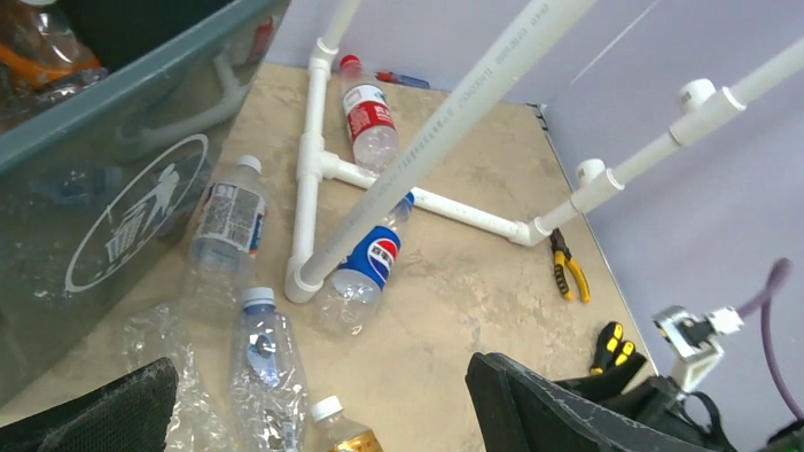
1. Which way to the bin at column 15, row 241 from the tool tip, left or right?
For the bin at column 15, row 241, it's left.
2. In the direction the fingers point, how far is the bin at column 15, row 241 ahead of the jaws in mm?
Around 58mm forward.
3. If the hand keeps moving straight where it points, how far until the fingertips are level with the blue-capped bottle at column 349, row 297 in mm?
258mm or so.
